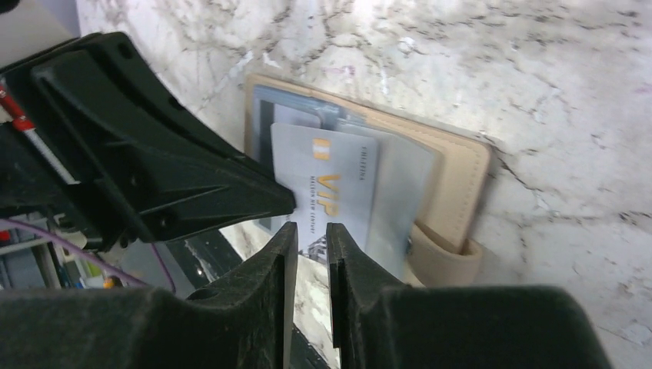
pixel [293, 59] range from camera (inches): 7.5
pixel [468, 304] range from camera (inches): 1.3
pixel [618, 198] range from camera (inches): 4.0
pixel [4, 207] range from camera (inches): 6.8
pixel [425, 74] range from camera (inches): 5.4
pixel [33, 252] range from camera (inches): 82.1
